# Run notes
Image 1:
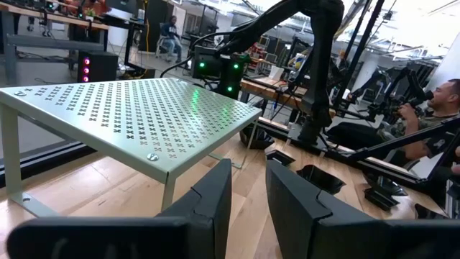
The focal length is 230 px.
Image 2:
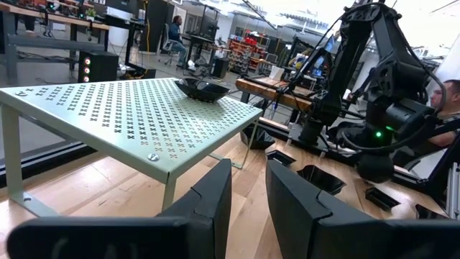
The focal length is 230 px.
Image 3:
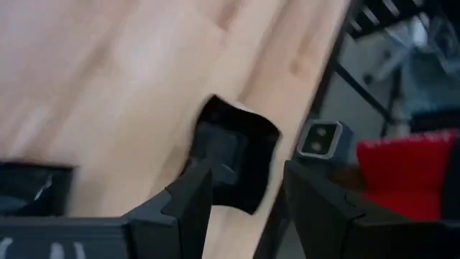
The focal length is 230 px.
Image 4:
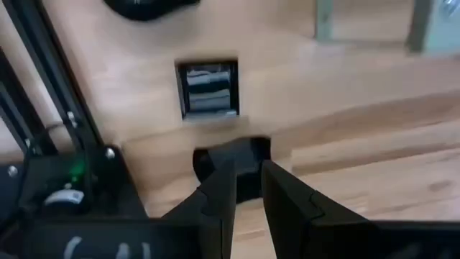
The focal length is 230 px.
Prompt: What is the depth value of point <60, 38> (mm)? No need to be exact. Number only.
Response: 222

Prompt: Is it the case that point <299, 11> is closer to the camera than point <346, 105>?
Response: yes

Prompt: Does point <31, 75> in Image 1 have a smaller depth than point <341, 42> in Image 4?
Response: no

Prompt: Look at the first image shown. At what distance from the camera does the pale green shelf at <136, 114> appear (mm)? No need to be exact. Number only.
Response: 267

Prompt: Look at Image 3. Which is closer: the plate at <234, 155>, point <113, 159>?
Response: point <113, 159>

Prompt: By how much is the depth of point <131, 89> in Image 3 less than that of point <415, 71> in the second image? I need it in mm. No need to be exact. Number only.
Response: 243

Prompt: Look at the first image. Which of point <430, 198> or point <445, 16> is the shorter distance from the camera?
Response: point <430, 198>

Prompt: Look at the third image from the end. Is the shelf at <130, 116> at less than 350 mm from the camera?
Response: yes

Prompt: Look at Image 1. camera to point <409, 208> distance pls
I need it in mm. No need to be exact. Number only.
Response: 539

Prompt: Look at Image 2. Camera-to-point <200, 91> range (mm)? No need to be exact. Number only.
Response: 385

